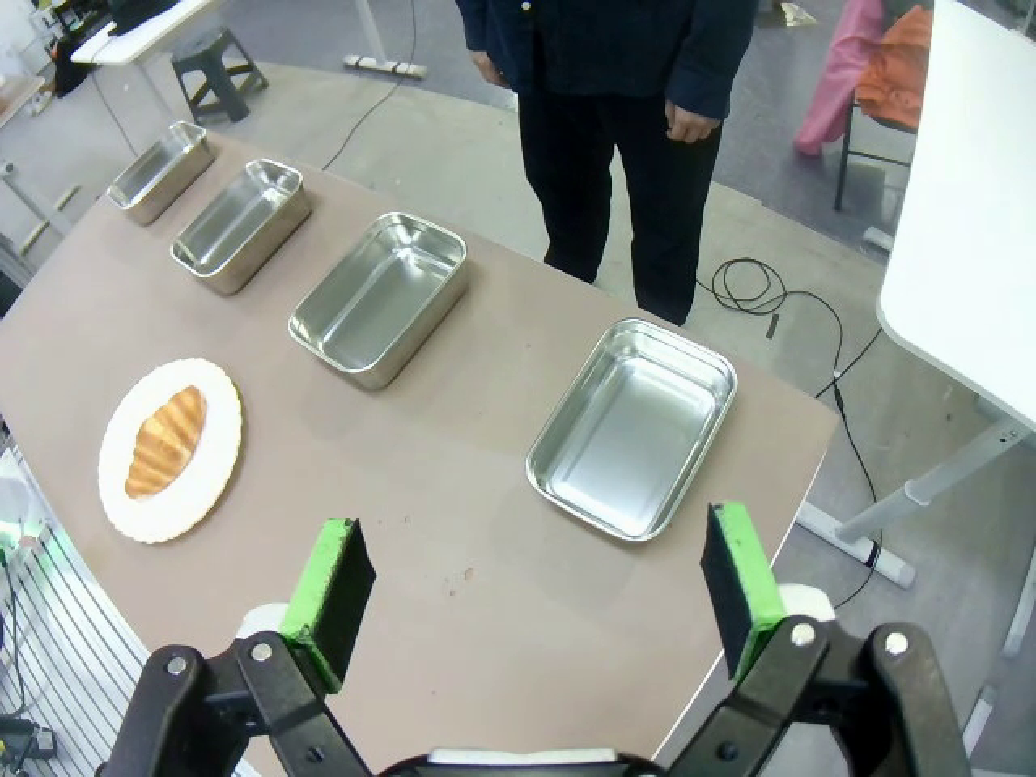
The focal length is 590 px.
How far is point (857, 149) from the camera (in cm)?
176.1
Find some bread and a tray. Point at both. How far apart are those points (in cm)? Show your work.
Bread: pixel (167, 437), depth ~ 55.4 cm
Tray: pixel (620, 449), depth ~ 52.5 cm
Gap across the image ~ 47.3 cm
Depth gap = 55.4 - 52.5 = 2.9 cm
Distance = sqrt(gap across the image**2 + depth gap**2) = sqrt(47.3**2 + 2.9**2) = 47.4 cm
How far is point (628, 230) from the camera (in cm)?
177.5
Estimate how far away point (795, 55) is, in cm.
208.3
